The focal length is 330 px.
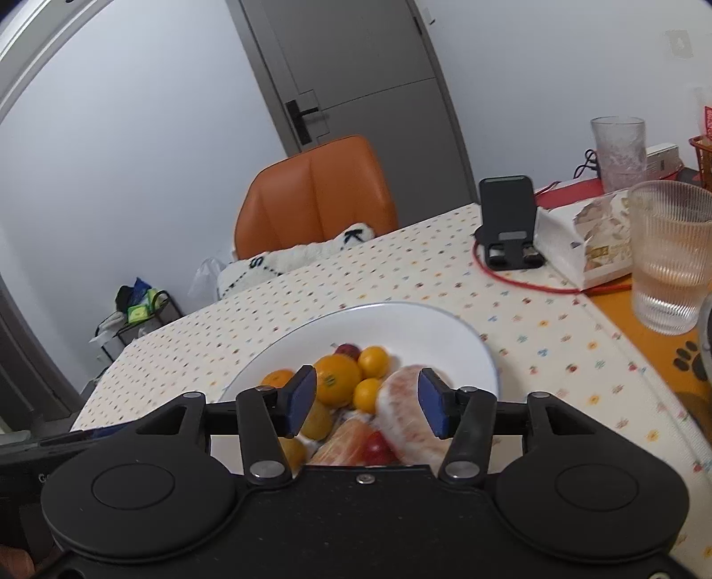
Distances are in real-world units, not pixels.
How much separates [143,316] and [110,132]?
1.103 metres

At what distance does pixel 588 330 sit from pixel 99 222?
2.286m

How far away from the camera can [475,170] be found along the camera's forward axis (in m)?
1.616

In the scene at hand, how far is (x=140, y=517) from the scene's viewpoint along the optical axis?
0.035m

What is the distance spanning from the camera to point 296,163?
0.831 metres

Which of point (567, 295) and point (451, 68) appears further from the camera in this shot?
point (451, 68)

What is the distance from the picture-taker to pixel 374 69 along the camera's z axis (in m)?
1.391

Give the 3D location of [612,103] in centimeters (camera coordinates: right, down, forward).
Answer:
(59.7, -46.0, 53.4)

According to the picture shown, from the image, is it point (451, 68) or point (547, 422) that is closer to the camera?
point (547, 422)

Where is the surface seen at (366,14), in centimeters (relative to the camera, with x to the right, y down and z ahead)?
(0.6, -141.1, 123.8)

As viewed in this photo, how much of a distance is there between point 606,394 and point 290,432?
192 mm

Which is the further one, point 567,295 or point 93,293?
point 93,293

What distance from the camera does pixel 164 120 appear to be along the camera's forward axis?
4.446 ft

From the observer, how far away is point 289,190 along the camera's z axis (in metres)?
0.830

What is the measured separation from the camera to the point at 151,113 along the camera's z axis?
51.81 inches

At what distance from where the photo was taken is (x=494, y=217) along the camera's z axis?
13.59 inches

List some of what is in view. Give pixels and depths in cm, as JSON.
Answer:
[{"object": "pink fruit", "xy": [405, 409], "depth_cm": 18.1}, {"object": "orange chair", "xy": [316, 196], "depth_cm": 82.3}, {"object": "fruits", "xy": [351, 387], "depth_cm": 22.9}, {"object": "plate", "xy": [356, 318], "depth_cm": 28.4}]

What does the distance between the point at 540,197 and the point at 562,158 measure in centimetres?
60.1
